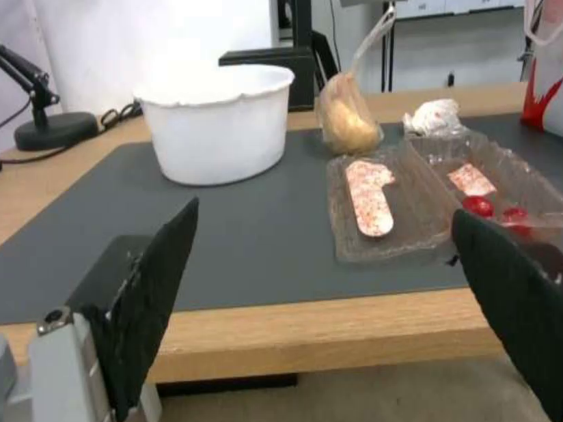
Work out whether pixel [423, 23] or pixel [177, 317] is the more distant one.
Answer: Pixel [423, 23] is more distant.
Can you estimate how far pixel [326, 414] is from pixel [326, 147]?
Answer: 82.7 cm
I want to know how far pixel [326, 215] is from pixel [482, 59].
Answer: 331.9 cm
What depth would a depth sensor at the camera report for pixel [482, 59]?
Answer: Somewhere near 295.1 cm.
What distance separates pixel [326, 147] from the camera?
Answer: 53.6 cm, roughly.
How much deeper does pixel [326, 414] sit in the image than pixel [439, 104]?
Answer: by 57.5 cm
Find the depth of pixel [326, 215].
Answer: Estimated at 36.8 cm.
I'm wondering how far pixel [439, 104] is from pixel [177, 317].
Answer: About 47.2 cm apart.
